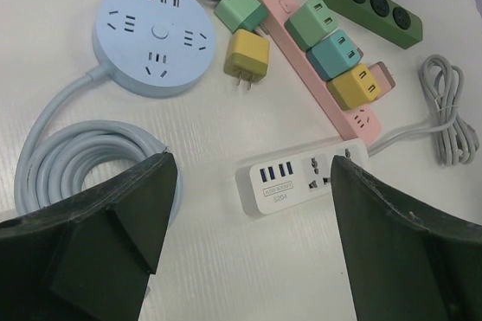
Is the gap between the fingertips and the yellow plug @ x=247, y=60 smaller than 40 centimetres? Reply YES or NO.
YES
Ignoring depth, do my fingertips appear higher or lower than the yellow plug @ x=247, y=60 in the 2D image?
lower
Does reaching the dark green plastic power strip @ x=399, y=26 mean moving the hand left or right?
right
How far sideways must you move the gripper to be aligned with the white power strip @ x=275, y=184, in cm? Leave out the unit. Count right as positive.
1.5
